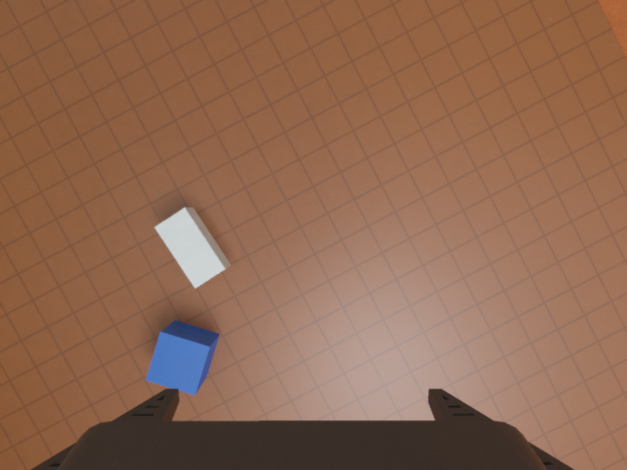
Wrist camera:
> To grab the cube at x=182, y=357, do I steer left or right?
Left
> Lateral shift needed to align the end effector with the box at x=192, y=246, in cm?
10.4 cm left
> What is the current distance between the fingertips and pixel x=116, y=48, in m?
0.426 m
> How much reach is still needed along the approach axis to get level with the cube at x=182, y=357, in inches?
9.6 in
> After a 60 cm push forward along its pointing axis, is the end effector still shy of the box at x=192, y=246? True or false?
False
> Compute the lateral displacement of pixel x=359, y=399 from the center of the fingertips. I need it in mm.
54 mm right
